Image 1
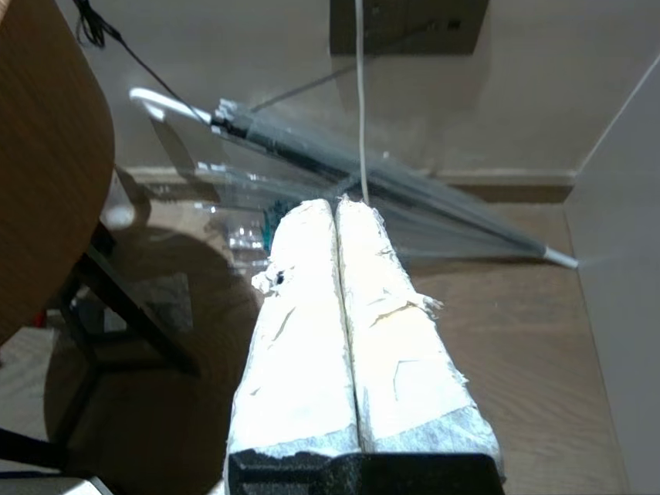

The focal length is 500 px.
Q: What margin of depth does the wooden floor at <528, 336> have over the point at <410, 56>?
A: Something like 0.154 m.
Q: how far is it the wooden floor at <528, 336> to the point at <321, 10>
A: That's roughly 0.555 m.
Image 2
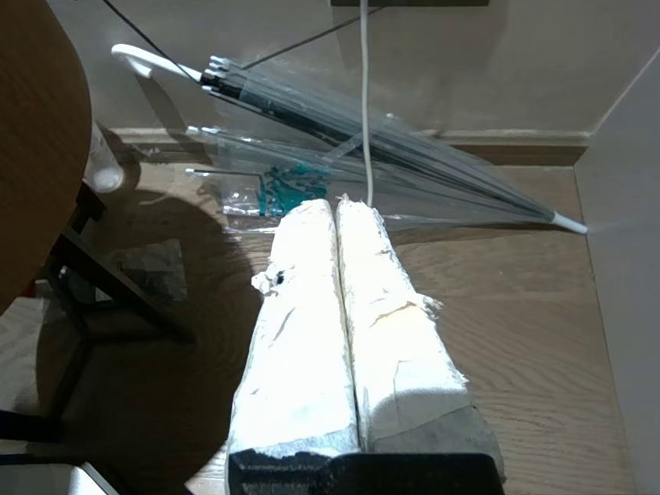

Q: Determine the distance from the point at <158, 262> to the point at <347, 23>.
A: Roughly 0.453 m.
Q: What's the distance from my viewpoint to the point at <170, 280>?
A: Around 0.765 m.
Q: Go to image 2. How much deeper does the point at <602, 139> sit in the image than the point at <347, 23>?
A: About 0.172 m further away.
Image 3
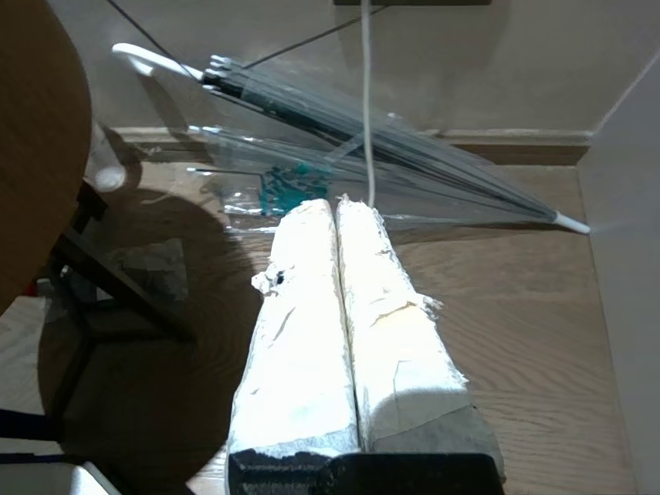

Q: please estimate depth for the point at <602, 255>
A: Roughly 0.761 m.
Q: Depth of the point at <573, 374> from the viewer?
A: I'd estimate 0.723 m.
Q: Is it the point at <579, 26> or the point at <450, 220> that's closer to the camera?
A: The nearer one is the point at <579, 26>.
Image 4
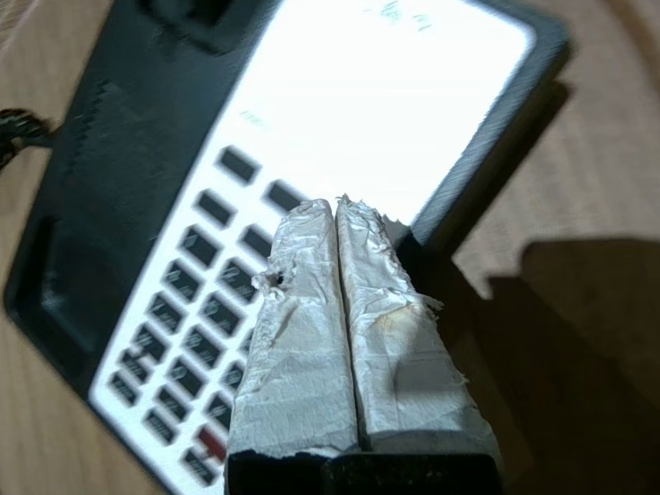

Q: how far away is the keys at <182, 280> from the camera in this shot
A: It's about 0.186 m away.
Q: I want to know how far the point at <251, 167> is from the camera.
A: The depth is 0.170 m.
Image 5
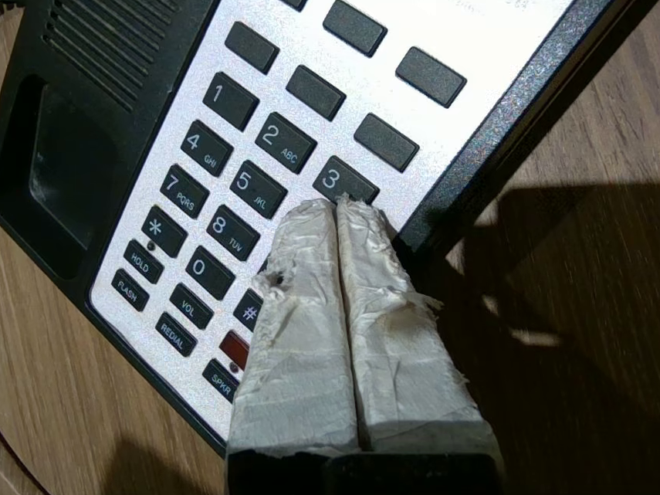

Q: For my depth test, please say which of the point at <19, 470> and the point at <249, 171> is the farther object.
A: The point at <19, 470>.
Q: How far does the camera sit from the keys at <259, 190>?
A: Looks like 0.144 m.
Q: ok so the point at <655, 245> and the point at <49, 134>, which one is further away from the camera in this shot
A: It's the point at <49, 134>.
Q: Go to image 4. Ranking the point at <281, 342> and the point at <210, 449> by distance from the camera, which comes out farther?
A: It would be the point at <210, 449>.
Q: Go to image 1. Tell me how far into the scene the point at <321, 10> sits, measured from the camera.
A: The point at <321, 10> sits about 0.569 m away.
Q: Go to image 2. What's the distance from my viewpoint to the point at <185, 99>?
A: Somewhere near 0.711 m.
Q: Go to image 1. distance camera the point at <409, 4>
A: It's about 0.559 m away.
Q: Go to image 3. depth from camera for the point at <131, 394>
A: 0.701 m or so.
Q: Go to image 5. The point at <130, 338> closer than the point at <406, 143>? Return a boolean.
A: false
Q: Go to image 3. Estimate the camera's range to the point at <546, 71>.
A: 0.669 m or so.
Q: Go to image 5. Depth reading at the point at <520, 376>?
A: Roughly 0.159 m.
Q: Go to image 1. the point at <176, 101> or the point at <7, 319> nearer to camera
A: The point at <7, 319> is the nearer one.
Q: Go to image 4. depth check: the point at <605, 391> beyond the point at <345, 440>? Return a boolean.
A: true
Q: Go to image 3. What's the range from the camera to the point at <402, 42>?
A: I'd estimate 0.621 m.
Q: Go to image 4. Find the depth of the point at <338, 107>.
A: About 0.156 m.
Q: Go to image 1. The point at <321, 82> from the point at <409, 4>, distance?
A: Estimated: 0.155 m.
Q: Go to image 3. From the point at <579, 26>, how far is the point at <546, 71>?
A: About 0.077 m, straight-line.
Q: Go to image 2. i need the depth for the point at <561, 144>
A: Close to 0.811 m.
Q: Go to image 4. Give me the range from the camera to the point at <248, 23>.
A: I'd estimate 0.166 m.
